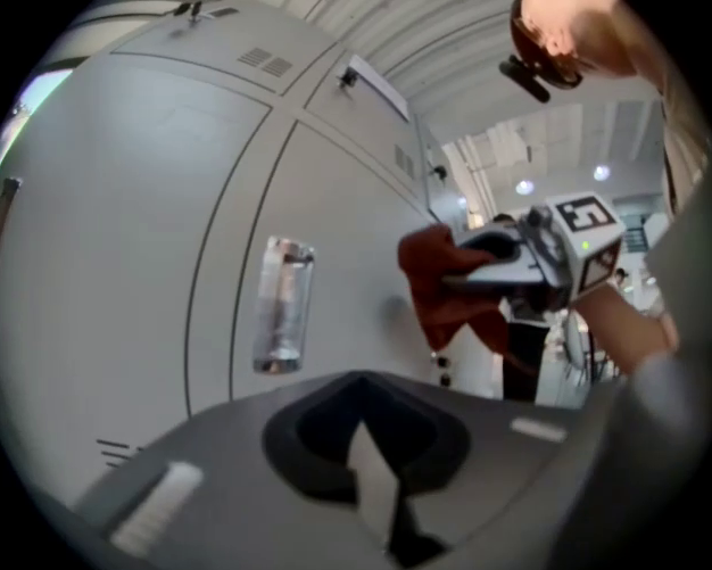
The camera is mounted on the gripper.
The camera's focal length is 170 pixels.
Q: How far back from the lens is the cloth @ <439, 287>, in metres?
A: about 0.166 metres
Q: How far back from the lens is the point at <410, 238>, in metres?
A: about 0.139 metres
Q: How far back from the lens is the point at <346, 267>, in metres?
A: about 0.178 metres
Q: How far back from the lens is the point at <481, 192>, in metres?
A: about 4.220 metres
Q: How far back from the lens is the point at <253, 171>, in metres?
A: about 0.117 metres
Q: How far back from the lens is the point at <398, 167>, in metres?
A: about 0.274 metres
